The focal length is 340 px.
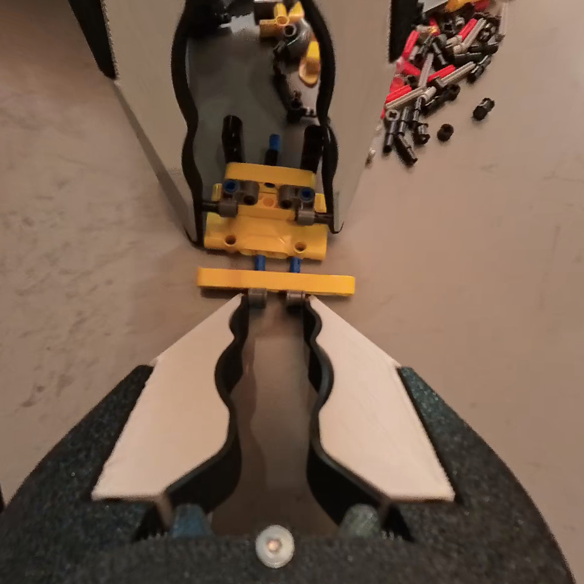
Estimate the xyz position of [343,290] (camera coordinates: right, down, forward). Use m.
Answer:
(0.023, 0.001, 0.154)

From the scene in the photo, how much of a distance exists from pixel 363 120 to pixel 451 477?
4.66 inches

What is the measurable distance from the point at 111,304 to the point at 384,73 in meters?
0.14

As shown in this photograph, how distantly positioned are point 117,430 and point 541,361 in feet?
0.58

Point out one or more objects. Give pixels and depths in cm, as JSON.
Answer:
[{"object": "flat yellow beam", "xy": [274, 281], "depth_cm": 15.2}, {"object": "block", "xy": [266, 234], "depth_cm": 16.0}]

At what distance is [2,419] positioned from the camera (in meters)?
0.13

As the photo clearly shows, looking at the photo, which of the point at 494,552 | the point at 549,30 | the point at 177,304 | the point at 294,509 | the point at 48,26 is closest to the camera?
the point at 494,552

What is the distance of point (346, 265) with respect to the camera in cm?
16.7

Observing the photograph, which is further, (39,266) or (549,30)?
(549,30)

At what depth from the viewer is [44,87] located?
0.19 meters

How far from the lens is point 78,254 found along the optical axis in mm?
158

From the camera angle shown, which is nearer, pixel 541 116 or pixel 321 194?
pixel 321 194

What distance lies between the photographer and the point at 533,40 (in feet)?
0.72

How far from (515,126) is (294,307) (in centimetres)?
16.0

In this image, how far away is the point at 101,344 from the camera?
0.479 feet

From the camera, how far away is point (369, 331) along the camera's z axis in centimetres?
15.7

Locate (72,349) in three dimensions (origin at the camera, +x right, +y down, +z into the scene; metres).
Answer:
(-0.097, 0.027, 0.144)

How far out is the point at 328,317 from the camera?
118 mm
